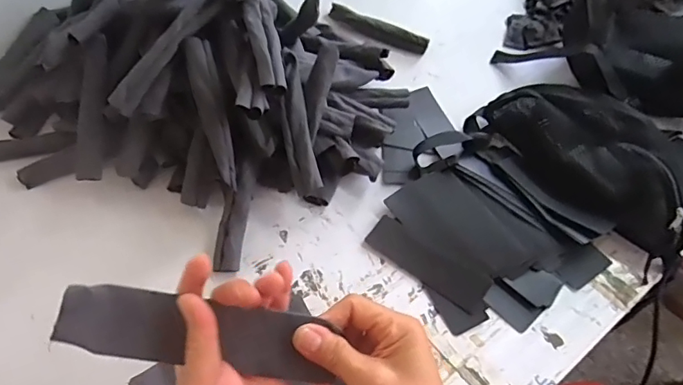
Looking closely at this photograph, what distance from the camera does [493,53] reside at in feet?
2.673

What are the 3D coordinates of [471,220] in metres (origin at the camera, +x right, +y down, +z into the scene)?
(0.156, 0.034, 0.618)

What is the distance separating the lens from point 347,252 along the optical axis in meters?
0.615

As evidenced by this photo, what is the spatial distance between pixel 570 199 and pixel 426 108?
241 mm

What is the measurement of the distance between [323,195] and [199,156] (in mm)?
167

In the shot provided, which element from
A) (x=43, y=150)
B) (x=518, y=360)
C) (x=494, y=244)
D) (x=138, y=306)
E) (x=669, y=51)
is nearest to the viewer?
(x=138, y=306)

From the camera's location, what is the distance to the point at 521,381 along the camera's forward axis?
534 millimetres

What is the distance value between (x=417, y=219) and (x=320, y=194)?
0.413ft

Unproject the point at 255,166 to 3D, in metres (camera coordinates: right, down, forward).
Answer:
(-0.110, -0.033, 0.622)

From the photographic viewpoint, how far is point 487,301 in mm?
576

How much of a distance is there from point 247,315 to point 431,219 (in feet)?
1.120

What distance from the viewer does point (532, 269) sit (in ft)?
1.956

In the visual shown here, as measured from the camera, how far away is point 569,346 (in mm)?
557

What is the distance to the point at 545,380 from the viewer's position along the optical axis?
0.538 metres

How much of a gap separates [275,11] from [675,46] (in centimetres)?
57.7

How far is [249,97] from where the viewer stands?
548 mm

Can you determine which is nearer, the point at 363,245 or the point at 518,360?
the point at 518,360

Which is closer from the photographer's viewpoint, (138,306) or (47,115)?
(138,306)

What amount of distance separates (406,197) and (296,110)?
17.7cm

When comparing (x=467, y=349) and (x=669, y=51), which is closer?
(x=467, y=349)

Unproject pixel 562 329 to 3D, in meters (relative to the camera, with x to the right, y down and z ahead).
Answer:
(0.242, 0.152, 0.567)

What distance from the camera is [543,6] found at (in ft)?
2.803

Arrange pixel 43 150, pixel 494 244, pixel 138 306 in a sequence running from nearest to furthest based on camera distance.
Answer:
pixel 138 306
pixel 494 244
pixel 43 150
